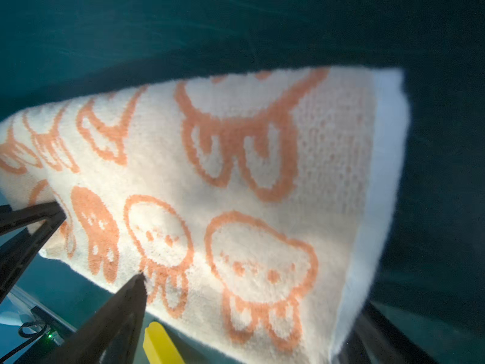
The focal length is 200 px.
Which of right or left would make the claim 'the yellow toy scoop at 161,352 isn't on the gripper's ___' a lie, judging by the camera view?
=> left
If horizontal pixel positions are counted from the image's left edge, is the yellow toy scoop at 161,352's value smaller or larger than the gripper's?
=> smaller
